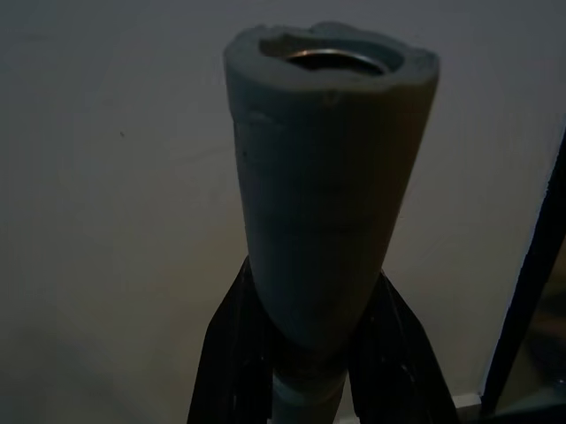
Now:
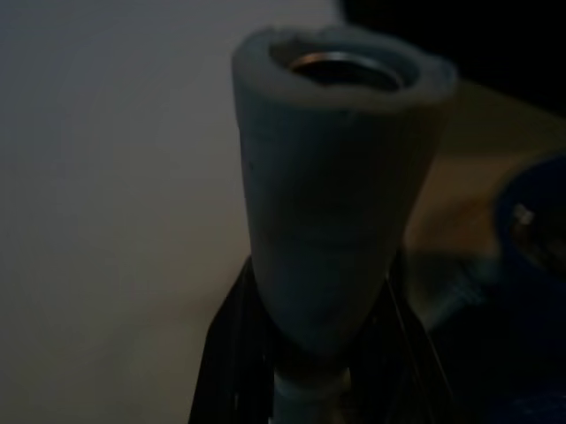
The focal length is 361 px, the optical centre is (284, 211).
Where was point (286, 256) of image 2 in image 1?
on the gripper
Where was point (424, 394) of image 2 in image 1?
on the gripper
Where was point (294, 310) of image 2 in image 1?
on the gripper
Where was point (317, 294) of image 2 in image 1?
on the gripper
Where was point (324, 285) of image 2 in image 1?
on the gripper
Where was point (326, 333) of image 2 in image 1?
on the gripper
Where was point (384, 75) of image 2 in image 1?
on the gripper
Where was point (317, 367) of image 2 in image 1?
on the gripper
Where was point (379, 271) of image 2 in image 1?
on the gripper
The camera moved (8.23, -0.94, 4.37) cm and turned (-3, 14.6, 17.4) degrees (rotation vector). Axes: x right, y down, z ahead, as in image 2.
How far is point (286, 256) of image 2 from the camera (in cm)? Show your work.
Match in image 1: it moves with the camera, so can't triangulate
Depth ≈ 5.8 cm
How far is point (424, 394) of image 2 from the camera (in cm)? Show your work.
Match in image 1: it moves with the camera, so can't triangulate
Depth ≈ 6.0 cm
